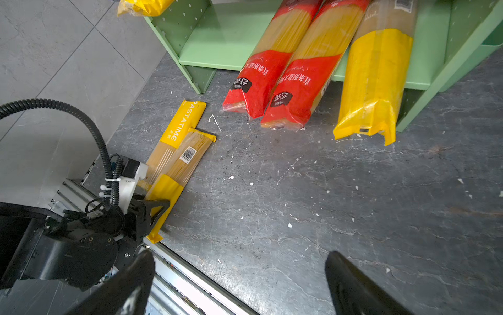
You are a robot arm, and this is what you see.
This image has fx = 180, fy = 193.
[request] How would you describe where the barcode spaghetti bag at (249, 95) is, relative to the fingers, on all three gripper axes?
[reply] 0.8 cm right, 4.5 cm up and 22.9 cm forward to get there.
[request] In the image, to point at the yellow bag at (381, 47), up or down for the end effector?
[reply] Up.
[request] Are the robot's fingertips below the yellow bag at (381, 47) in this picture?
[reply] Yes.
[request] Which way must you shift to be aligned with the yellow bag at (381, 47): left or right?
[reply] Right for the yellow bag at (381, 47).
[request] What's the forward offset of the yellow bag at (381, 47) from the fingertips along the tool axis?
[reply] 21.7 cm from the fingertips.
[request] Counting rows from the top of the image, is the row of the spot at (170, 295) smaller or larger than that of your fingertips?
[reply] The row number is larger for the spot at (170, 295).
